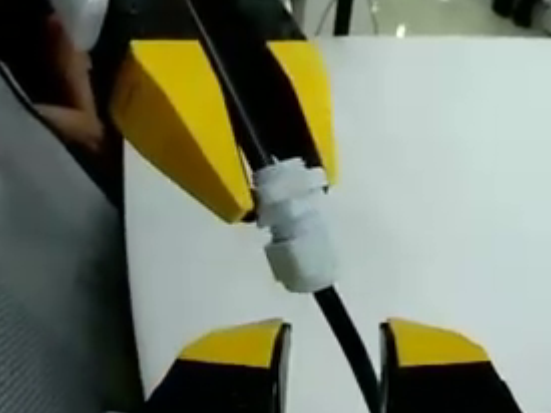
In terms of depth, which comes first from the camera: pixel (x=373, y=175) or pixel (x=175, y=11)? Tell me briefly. Pixel (x=175, y=11) is closer to the camera.
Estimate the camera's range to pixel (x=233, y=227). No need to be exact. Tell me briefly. 36 cm, roughly.
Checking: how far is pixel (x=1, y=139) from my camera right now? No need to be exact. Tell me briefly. Estimated at 26 cm.
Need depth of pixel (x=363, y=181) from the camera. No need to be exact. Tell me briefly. Pixel (x=363, y=181) sits about 41 cm away.
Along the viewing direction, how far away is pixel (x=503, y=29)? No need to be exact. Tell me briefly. 288 cm from the camera.
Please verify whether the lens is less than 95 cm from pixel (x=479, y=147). yes
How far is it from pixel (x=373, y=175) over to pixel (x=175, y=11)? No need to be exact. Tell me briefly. Estimated: 34 cm.
